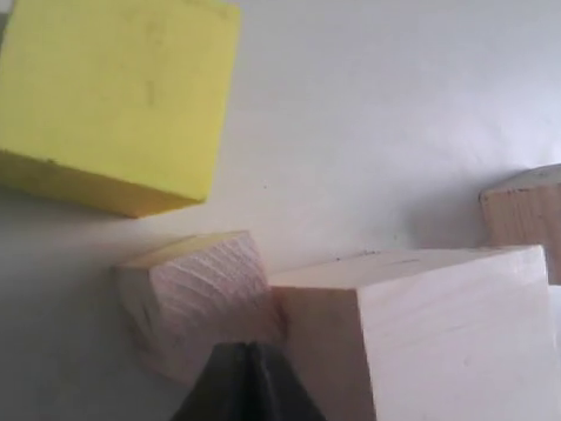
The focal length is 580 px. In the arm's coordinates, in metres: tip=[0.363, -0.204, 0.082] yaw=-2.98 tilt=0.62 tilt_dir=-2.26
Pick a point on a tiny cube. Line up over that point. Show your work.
Tiny cube: pixel (196, 300)
Where the gripper would land: (144, 340)
Error right in the image ≈ 0.012 m
Error up in the image ≈ 0.013 m
Image right, in the arm's axes = (cos(yaw), sin(yaw)) = (cos(-2.98), sin(-2.98)) = (-0.987, -0.161)
Image up, in the arm's axes = (-sin(yaw), cos(yaw)) = (0.161, -0.987)
Move = error right × image right + error up × image up = 0.012 × (-0.987, -0.161) + 0.013 × (0.161, -0.987) = (-0.010, -0.015) m
New position = tip + move = (0.363, -0.204) + (-0.010, -0.015) = (0.353, -0.219) m
Distance to move = √((-0.010)² + (-0.015)²) = 0.018 m
Lined up before moving (within 0.02 m)? 0.018 < 0.02, so yes
